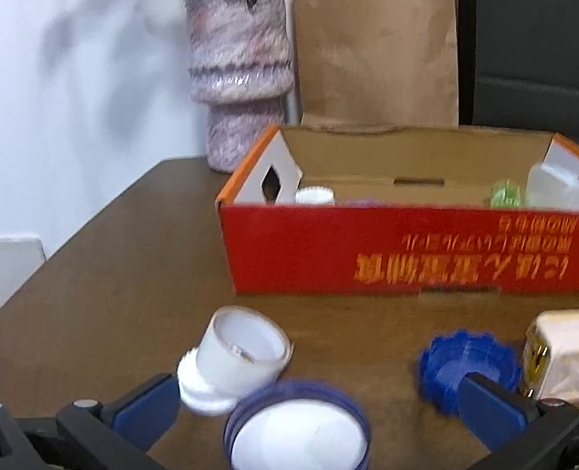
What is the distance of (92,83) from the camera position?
0.64 meters

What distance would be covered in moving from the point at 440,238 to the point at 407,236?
0.02m

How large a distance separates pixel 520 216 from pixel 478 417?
17.8cm

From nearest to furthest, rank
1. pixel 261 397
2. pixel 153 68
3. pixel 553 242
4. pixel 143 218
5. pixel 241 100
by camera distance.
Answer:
pixel 261 397, pixel 553 242, pixel 143 218, pixel 241 100, pixel 153 68

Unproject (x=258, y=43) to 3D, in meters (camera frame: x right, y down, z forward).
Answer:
(-0.038, -0.222, 0.470)

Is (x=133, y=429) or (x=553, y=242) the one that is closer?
(x=133, y=429)

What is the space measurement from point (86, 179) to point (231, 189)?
54.2 centimetres

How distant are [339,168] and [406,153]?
0.250 feet

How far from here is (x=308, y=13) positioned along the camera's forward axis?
511 millimetres

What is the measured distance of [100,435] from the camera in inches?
3.02

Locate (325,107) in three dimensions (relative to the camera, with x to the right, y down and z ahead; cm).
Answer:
(4.5, -16.6, 55.0)

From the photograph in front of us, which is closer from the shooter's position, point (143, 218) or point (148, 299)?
point (148, 299)

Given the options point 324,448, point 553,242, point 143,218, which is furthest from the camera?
point 143,218

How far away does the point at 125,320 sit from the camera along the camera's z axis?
29.0 cm

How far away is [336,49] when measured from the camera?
0.51 metres

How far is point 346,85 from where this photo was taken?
525 millimetres

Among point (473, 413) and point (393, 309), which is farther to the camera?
point (393, 309)

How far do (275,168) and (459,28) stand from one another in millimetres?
322

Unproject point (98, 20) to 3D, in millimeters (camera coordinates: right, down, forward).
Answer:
(-309, -347, 591)

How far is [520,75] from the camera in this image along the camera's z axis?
0.43 meters

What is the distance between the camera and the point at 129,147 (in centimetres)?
68.4

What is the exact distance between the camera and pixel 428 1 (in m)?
0.46

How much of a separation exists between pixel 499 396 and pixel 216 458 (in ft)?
0.46
